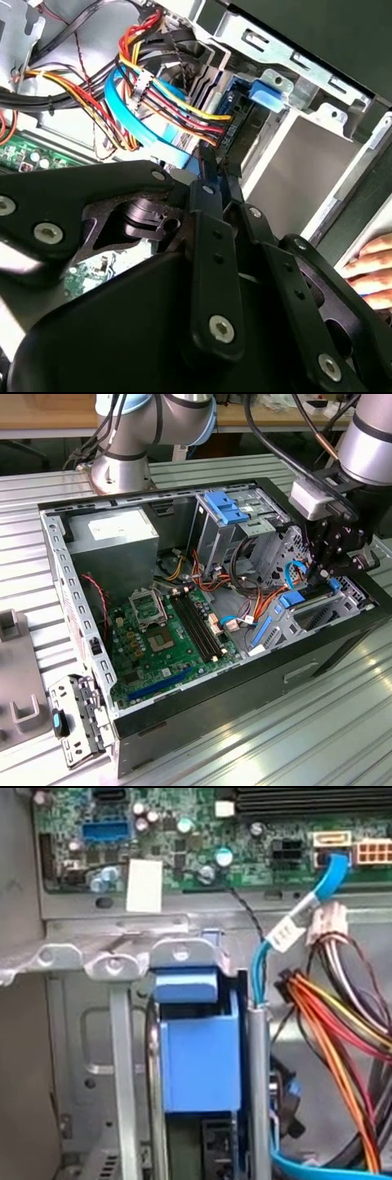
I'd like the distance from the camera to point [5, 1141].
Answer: 24.4 centimetres
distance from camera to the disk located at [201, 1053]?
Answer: 16.8 centimetres
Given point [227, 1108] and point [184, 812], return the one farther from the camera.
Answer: point [184, 812]
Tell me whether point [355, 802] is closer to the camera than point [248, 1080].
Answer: no
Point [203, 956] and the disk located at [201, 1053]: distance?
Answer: 2.7 centimetres
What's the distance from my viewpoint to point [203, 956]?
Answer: 16.1 centimetres
